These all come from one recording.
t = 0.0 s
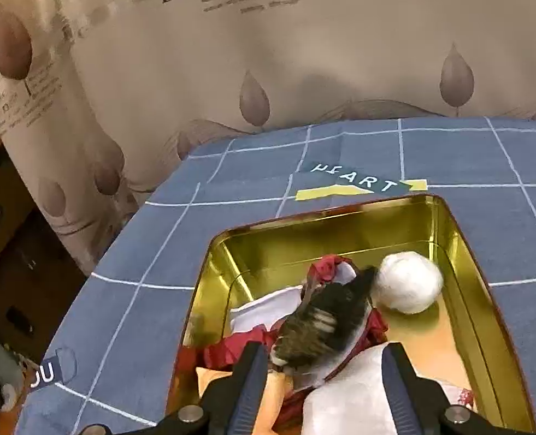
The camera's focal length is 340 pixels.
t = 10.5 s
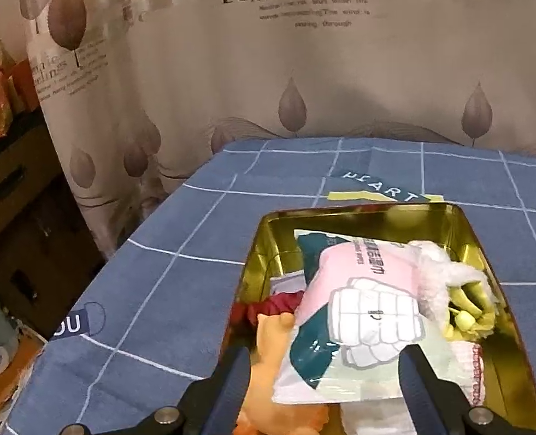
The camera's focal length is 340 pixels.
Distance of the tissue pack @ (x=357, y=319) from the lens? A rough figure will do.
Its depth is about 6 in.
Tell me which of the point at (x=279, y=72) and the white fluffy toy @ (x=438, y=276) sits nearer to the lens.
the white fluffy toy @ (x=438, y=276)
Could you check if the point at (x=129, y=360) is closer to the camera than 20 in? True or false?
True.
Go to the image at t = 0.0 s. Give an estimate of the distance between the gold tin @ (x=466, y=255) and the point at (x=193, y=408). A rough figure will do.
That's roughly 7 in.
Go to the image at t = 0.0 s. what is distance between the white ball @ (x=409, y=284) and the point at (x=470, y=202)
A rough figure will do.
I'd say 5 in.
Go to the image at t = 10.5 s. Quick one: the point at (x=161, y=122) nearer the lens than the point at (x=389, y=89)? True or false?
False.
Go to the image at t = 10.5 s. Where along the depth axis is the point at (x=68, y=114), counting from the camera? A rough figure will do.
20 in or so.
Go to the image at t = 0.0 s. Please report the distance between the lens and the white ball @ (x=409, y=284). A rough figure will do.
I'd estimate 7 in.
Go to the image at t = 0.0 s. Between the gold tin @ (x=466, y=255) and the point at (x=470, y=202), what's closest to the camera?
The gold tin @ (x=466, y=255), I think.
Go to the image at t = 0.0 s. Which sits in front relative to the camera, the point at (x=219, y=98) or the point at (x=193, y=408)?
Going with the point at (x=193, y=408).
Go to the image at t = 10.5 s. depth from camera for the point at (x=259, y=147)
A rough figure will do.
Estimated at 21 in.
